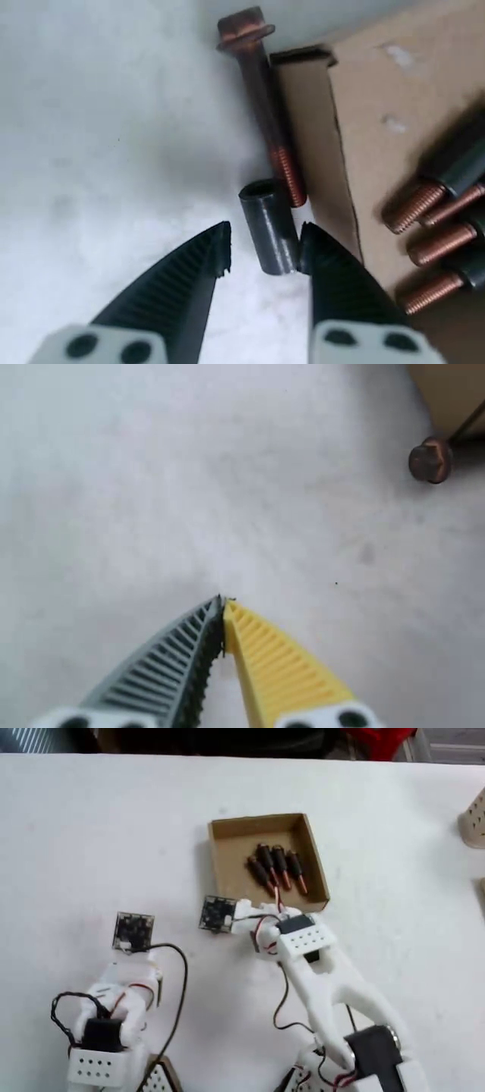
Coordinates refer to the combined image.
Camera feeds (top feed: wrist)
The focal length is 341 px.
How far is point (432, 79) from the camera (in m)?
0.144
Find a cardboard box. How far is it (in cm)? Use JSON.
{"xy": [394, 92], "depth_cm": 14.1}
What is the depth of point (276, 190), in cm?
12.7
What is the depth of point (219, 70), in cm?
12.3
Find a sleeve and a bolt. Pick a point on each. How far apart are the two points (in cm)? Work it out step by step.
Sleeve: pixel (272, 228), depth ≈ 12.7 cm
Bolt: pixel (261, 99), depth ≈ 12.1 cm
Offset across the image ≈ 4.7 cm
Depth offset = 12.7 - 12.1 = 0.6 cm
Distance = √(offset across the image² + depth offset²) = √(4.7² + 0.6²) = 4.7 cm
